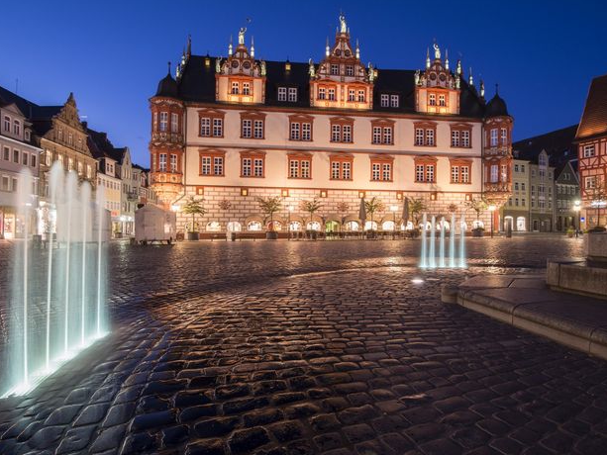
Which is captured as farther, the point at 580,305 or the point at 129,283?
the point at 129,283

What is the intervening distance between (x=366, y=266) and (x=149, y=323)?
27.1ft

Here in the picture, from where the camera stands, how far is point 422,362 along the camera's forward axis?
12.3ft

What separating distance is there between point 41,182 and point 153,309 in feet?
136

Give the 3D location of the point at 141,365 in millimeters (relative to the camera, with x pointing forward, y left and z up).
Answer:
(3679, 1407, -1196)

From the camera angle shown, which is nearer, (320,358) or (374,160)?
(320,358)

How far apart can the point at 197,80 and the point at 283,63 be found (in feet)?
30.3

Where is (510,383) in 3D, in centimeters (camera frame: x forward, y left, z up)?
(325, -158, -119)

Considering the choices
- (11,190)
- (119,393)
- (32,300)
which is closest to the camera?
(119,393)

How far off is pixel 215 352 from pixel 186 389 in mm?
926

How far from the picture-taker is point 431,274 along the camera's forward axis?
10.4 meters

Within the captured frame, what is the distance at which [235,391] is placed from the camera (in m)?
3.07

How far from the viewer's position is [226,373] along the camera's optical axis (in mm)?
3445

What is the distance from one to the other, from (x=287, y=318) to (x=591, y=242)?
477cm

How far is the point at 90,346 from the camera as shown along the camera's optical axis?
4.31 meters

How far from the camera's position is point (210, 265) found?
12996 mm

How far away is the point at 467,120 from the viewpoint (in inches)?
1642

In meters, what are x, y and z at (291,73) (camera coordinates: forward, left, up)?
(42.77, 1.19, 15.49)

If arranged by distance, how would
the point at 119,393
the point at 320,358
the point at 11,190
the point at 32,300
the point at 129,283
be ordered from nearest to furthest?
the point at 119,393, the point at 320,358, the point at 32,300, the point at 129,283, the point at 11,190

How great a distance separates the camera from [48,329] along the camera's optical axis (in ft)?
16.3

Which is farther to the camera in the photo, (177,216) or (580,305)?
(177,216)

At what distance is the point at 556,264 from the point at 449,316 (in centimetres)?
223

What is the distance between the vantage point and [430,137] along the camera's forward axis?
4146 cm
